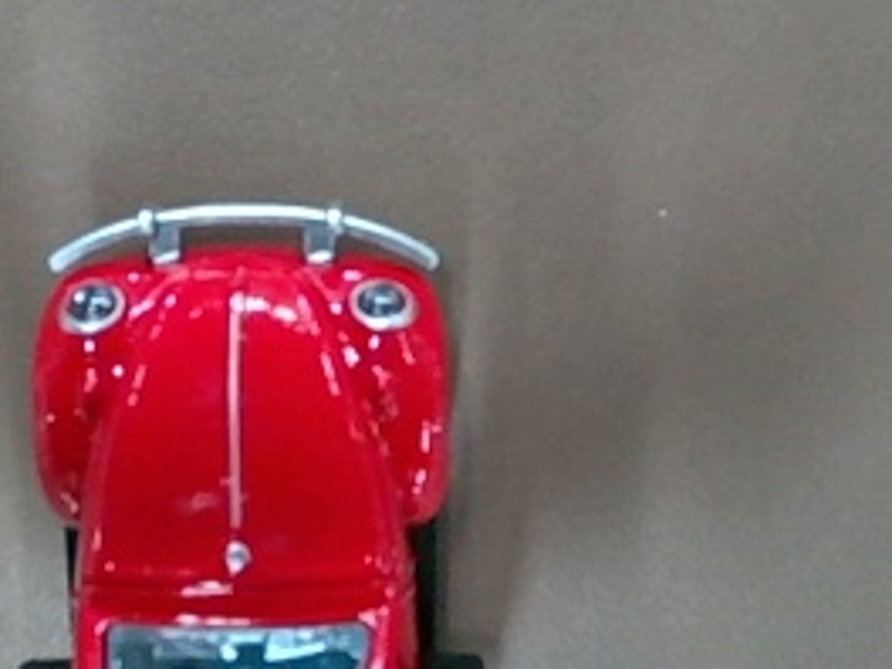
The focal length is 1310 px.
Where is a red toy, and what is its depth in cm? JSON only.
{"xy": [238, 369], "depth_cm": 13.2}
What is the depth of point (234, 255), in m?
0.138
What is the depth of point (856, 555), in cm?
15.7
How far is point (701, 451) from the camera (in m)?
0.155
